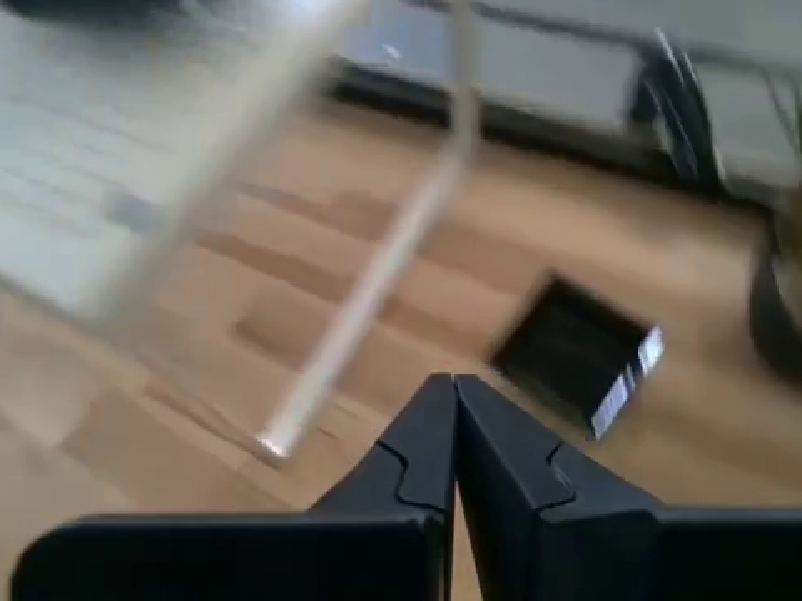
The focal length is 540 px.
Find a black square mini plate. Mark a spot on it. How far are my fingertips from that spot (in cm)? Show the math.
Where the fingertips would meet: pixel (460, 395), depth ≈ 10.9 cm
Black square mini plate: pixel (577, 353), depth ≈ 27.6 cm
Ahead = object depth - fingertip depth = 27.6 - 10.9 = 16.7 cm
Right of the fingertips ≈ 7.6 cm
Down from the fingertips ≈ 0.7 cm
Total distance = √(ahead² + right² + down²) = √(16.7² + 7.6² + 0.7²) = 18.4 cm
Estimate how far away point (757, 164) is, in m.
0.299
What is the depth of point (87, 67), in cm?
17.7
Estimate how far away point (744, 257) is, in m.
0.299
